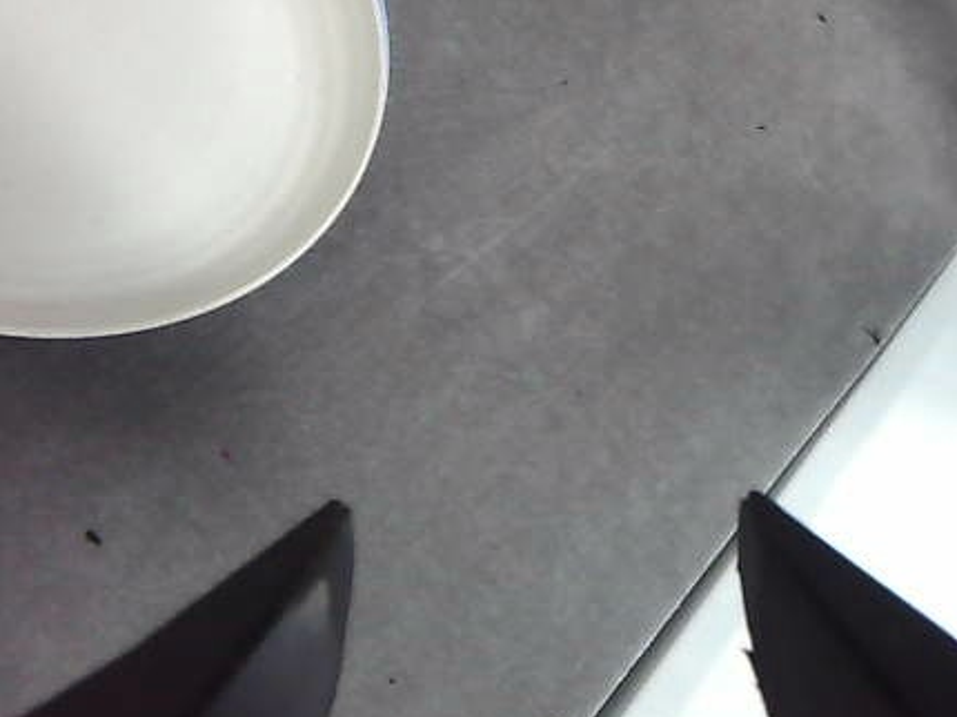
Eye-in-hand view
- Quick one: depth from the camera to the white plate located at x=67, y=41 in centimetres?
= 31.0
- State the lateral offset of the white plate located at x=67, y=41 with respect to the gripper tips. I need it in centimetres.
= 14.8 left
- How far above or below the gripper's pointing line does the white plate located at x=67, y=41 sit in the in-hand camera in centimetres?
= 3.2 up
